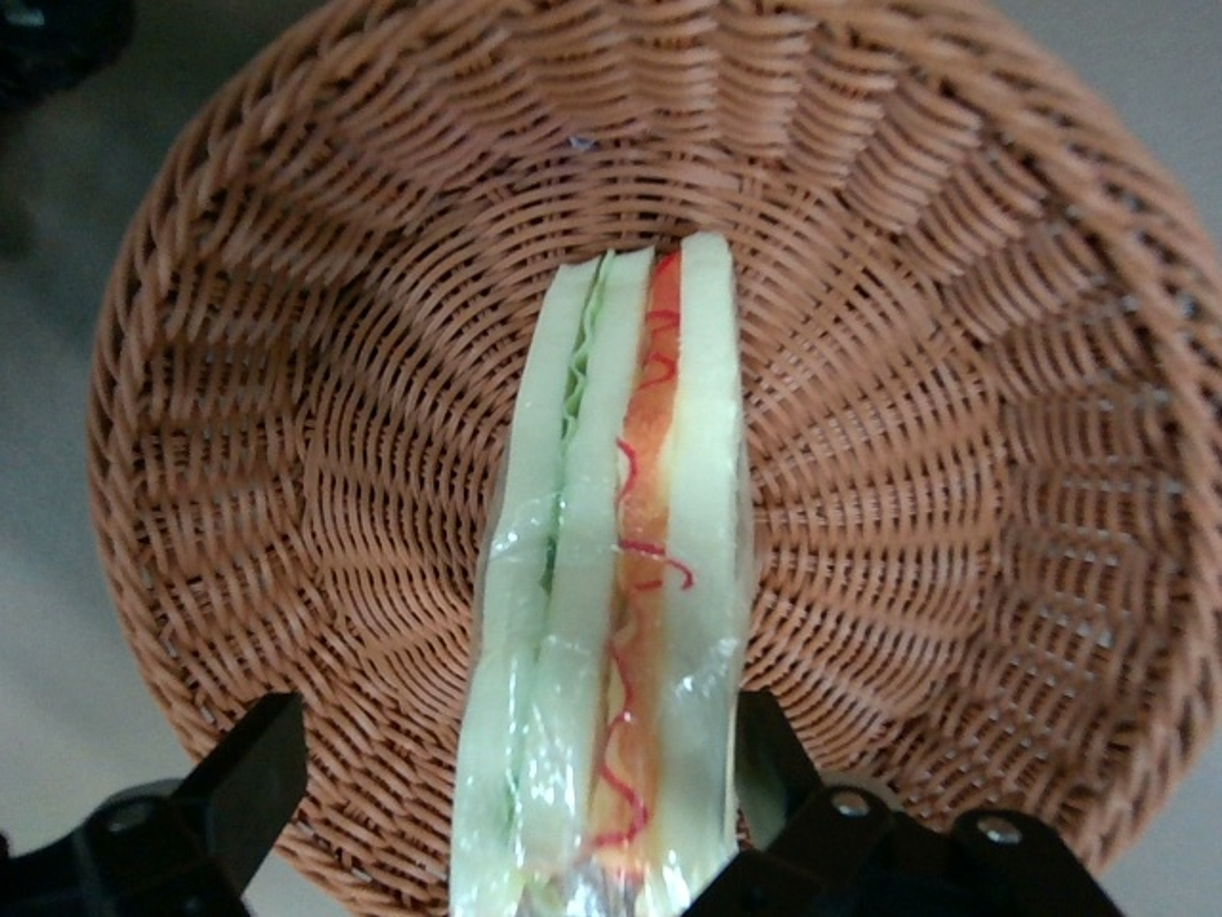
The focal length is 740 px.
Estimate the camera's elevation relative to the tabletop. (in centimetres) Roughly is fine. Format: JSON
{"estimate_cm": 22}
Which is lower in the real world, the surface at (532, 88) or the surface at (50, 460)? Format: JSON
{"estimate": "surface at (50, 460)"}
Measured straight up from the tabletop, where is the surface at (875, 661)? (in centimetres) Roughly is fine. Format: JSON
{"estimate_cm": 2}
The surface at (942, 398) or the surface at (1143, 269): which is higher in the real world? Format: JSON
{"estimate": "surface at (1143, 269)"}
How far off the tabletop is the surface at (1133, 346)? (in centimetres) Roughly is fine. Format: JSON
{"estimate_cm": 5}
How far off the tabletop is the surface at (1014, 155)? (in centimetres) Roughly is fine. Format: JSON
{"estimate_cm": 5}
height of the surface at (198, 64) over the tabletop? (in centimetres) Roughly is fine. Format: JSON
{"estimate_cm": 0}
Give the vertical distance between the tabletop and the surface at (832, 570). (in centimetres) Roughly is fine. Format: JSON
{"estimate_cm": 2}
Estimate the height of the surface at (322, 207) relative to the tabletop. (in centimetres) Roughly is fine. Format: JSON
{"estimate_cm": 3}
